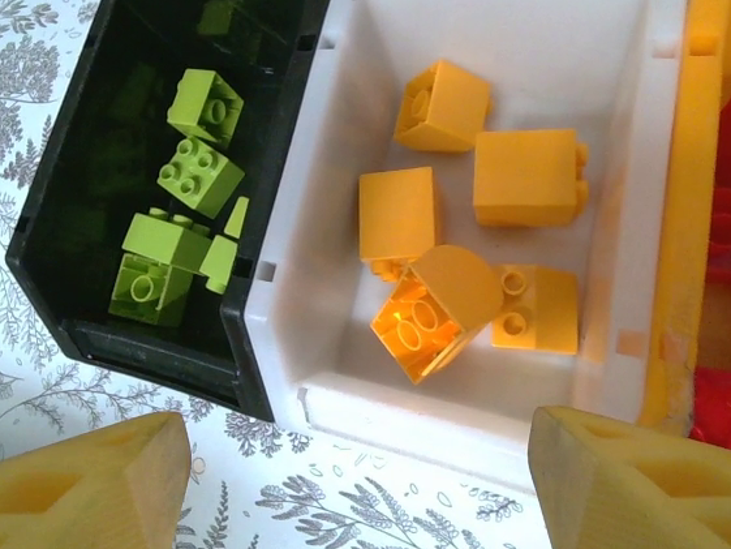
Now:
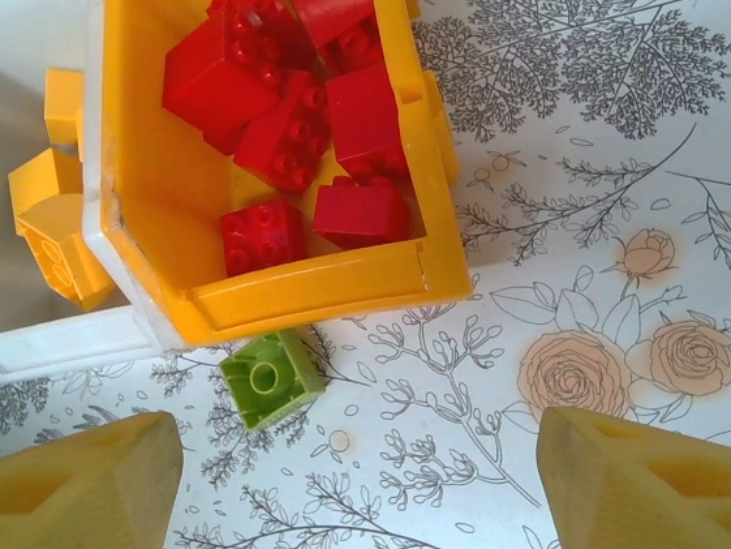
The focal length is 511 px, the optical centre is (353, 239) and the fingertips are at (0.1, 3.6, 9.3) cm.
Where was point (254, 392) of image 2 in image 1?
out of view
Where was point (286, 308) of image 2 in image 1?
out of view
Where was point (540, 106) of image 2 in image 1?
out of view
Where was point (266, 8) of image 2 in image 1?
out of view
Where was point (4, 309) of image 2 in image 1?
[318, 345]
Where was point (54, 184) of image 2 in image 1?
[428, 222]
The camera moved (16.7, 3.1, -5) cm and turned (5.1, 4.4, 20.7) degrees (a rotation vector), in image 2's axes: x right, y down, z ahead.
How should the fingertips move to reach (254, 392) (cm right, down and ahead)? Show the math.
In image 1: out of view, so can't triangulate
Estimated depth ≈ 21.7 cm
Right of the camera = (x - centre x) * depth / focal length = (254 - 353) * 21.7 / 511 = -4.2 cm
Down from the camera = (y - centre y) * depth / focal length = (392 - 239) * 21.7 / 511 = 6.5 cm
From the fingertips = (right, down, depth) - fingertips = (-4.2, 6.5, 21.7) - (0.1, 3.6, 9.3) = (-4.3, 2.9, 12.4) cm
Is that point where the fingertips would close? no
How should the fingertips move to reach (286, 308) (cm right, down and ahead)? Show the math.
In image 1: out of view, so can't triangulate
Estimated depth ≈ 19.8 cm
Right of the camera = (x - centre x) * depth / focal length = (286 - 353) * 19.8 / 511 = -2.6 cm
Down from the camera = (y - centre y) * depth / focal length = (308 - 239) * 19.8 / 511 = 2.7 cm
From the fingertips = (right, down, depth) - fingertips = (-2.6, 2.7, 19.8) - (0.1, 3.6, 9.3) = (-2.7, -0.9, 10.5) cm
Is that point where the fingertips would close? no
